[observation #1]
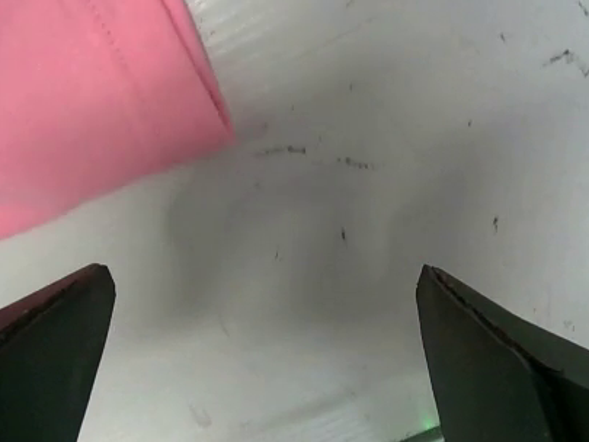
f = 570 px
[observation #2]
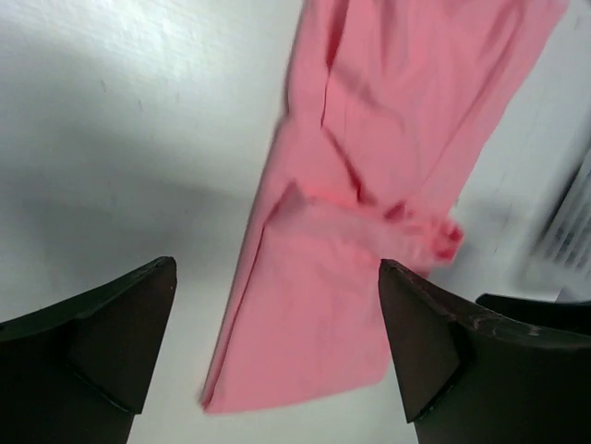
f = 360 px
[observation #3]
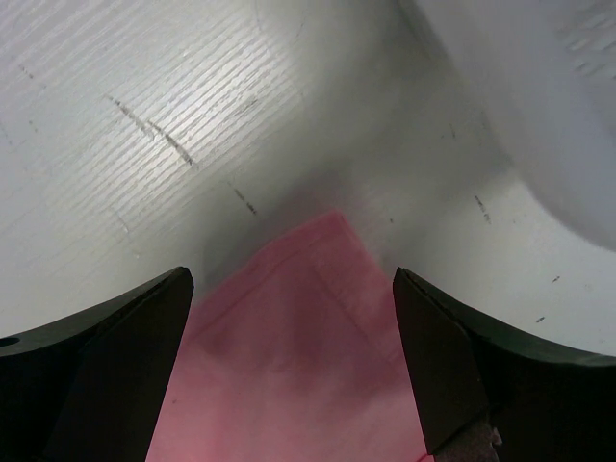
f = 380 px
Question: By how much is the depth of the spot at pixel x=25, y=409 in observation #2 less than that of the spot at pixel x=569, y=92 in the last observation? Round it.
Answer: 9cm.

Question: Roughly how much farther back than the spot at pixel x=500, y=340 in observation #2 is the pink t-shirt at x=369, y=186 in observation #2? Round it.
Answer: 22cm.

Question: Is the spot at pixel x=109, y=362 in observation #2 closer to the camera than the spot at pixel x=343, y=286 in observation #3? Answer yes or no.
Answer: Yes.

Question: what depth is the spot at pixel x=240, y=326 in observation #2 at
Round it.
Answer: 29cm.

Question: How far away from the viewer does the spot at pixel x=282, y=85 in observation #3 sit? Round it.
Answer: 15cm.

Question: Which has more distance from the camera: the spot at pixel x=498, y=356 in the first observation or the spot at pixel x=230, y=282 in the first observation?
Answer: The spot at pixel x=230, y=282 in the first observation.

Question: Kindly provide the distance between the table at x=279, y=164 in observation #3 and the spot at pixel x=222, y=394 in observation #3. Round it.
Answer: 11cm.

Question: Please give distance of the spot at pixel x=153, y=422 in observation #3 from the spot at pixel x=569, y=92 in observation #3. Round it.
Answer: 20cm.

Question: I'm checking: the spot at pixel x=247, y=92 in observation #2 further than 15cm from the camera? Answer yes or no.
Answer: Yes.

